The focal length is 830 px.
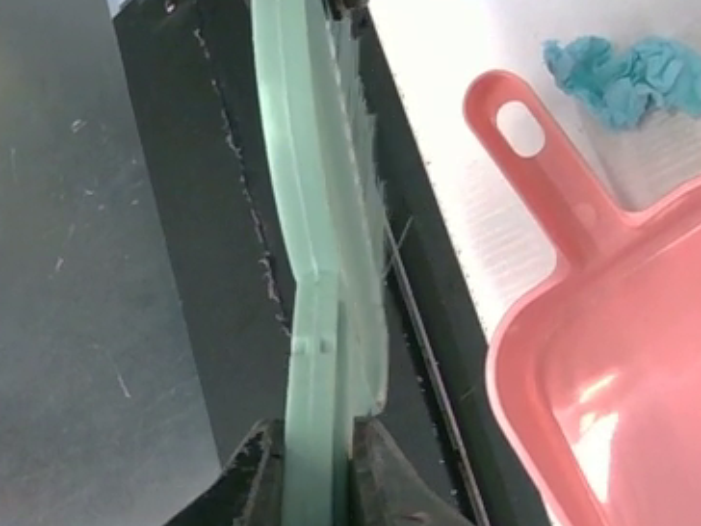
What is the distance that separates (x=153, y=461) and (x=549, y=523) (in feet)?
0.768

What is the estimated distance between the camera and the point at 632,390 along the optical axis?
1.062 ft

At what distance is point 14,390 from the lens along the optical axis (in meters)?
0.550

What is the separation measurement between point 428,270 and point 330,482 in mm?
273

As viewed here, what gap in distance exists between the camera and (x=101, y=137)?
52.8 cm

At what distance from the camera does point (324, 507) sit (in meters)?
0.117

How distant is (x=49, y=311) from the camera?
1.766ft

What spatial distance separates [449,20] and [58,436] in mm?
344

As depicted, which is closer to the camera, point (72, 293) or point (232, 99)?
point (232, 99)

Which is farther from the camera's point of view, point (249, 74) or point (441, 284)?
point (249, 74)

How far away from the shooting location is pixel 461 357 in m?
0.374

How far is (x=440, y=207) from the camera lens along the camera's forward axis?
38.5 centimetres

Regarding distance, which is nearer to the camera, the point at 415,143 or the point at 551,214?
the point at 551,214

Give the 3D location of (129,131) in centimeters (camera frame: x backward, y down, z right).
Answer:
(-51.2, -7.9, -13.5)

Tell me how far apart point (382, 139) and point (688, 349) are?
0.176m

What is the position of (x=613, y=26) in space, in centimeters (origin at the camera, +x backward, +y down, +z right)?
(-35.0, -9.5, 10.6)

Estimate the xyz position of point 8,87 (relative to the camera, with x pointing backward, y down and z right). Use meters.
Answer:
(-0.594, -0.123, -0.243)

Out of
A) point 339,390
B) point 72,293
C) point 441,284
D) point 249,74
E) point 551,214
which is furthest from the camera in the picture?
point 72,293

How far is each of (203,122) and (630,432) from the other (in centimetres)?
28.6

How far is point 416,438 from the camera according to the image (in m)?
0.377

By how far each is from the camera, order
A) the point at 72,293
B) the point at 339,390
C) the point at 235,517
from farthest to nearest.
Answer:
the point at 72,293 → the point at 339,390 → the point at 235,517

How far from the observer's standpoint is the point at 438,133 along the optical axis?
1.282ft

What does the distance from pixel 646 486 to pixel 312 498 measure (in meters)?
0.235
